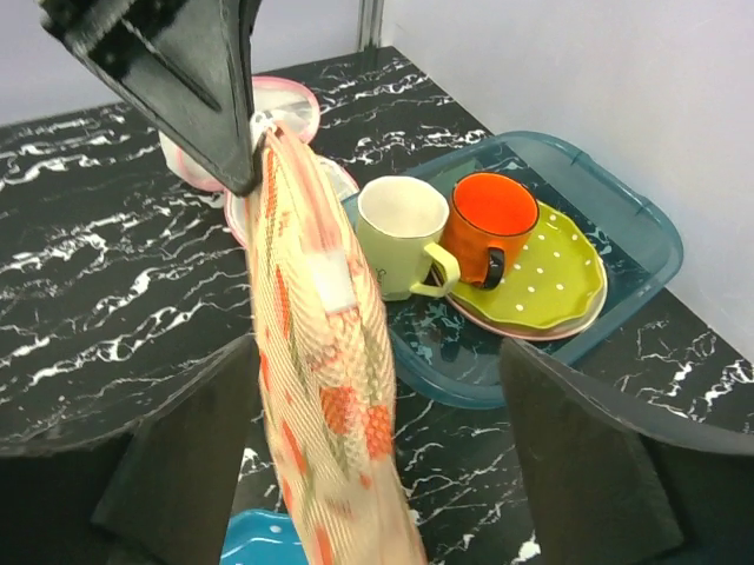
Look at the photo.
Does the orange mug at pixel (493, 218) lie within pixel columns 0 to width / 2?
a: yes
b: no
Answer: b
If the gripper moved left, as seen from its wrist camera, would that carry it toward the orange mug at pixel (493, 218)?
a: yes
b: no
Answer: b
